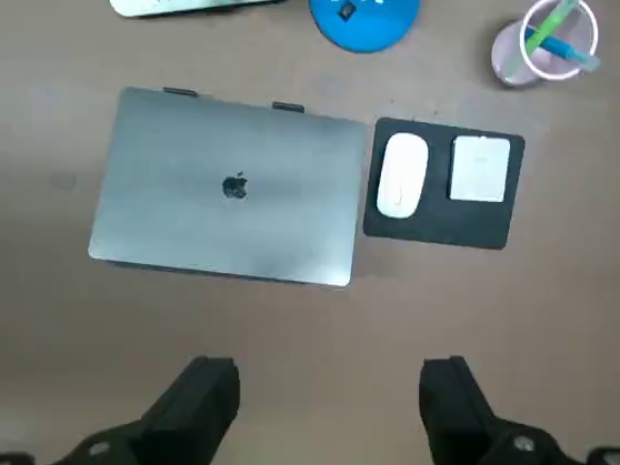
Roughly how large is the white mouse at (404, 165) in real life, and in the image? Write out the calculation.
Actual size ≈ 11.3 cm
Edges: (395, 218), (410, 134)
Size in the image = √((410 - 395)² + (218 - 134)²) = 85 px
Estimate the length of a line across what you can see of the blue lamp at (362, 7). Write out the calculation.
Actual size ≈ 13.4 cm
Edges: (310, 7), (418, 7)
Size in the image = 418 - 310 = 108 px
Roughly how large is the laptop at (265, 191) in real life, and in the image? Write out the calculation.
Actual size ≈ 30.2 cm
Edges: (105, 172), (358, 202)
Size in the image = √((358 - 105)² + (202 - 172)²) = 255 px
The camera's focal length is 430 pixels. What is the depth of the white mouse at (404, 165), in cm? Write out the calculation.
Distance = focal length × actual size / size in the image = 430 × 11.3 / 85 = 57.2 cm
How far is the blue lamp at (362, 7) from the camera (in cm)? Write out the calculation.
Distance = focal length × actual size / size in the image = 430 × 13.4 / 108 = 53.4 cm
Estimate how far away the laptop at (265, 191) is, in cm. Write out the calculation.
Distance = focal length × actual size / size in the image = 430 × 30.2 / 255 = 50.9 cm
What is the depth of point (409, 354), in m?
0.644
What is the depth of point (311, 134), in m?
0.538
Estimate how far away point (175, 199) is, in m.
0.510
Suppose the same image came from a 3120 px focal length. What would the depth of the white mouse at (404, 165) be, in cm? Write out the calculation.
Distance = focal length × actual size / size in the image = 3120 × 11.3 / 85 = 414.8 cm
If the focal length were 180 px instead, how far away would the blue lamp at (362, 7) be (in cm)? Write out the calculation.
Distance = focal length × actual size / size in the image = 180 × 13.4 / 108 = 22.3 cm
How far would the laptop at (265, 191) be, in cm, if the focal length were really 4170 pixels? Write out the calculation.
Distance = focal length × actual size / size in the image = 4170 × 30.2 / 255 = 493.9 cm
